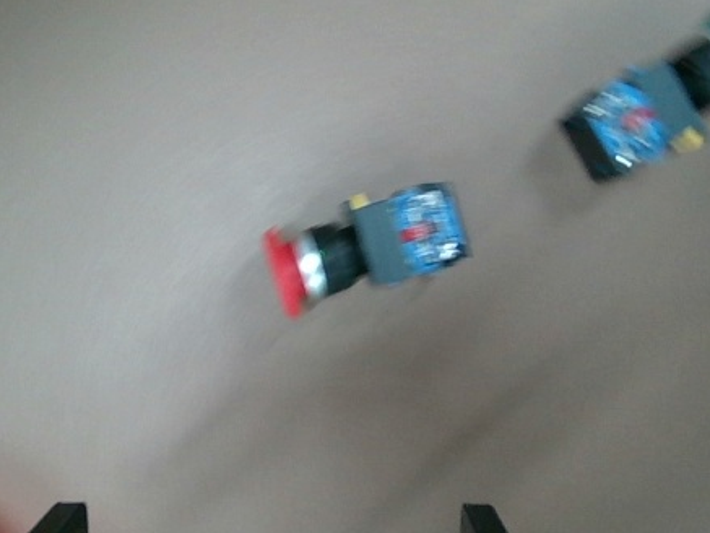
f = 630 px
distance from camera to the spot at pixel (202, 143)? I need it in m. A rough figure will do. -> 0.27 m
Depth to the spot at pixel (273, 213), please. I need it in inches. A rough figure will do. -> 11 in
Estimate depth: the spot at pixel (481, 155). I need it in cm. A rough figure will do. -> 28 cm
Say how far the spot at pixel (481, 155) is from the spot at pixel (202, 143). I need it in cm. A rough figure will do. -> 12 cm
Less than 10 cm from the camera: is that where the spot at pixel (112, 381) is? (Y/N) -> N
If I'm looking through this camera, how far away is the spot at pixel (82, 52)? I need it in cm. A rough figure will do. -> 27 cm
